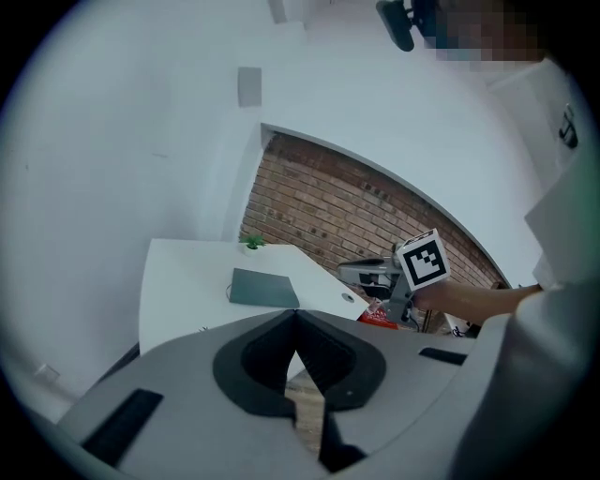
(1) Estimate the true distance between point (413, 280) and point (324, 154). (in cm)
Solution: approximately 90.3 centimetres
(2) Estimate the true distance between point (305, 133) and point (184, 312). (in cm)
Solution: approximately 92.3 centimetres
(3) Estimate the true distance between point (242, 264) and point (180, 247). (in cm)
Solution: approximately 25.4 centimetres
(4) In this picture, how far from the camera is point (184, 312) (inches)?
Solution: approximately 10.2 inches
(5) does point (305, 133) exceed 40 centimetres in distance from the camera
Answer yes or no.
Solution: yes
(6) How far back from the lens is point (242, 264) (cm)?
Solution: approximately 53.9 centimetres
